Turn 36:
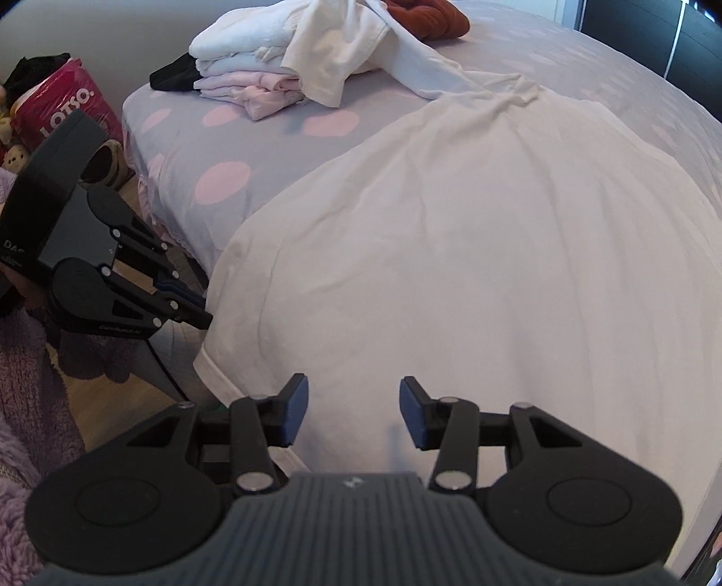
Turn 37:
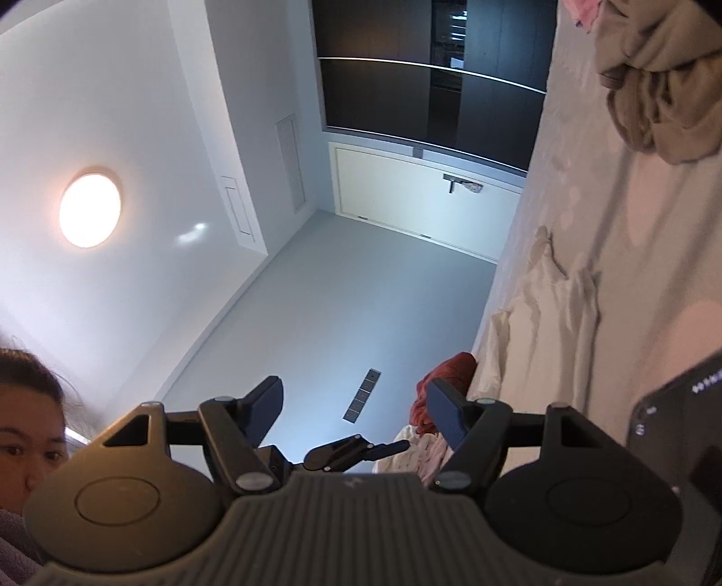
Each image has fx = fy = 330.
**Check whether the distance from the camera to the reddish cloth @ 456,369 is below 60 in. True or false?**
true

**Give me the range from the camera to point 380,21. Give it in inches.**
74.2

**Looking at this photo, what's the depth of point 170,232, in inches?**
94.8

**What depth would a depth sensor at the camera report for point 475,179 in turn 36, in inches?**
11.9

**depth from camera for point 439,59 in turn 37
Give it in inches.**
77.0

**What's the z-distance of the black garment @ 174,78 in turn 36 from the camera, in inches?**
20.4

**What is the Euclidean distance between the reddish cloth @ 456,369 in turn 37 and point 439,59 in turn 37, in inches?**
88.3

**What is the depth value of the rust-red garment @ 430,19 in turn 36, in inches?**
18.4

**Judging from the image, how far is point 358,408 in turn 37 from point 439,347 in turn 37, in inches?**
31.4

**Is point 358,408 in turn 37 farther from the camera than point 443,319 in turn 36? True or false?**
true

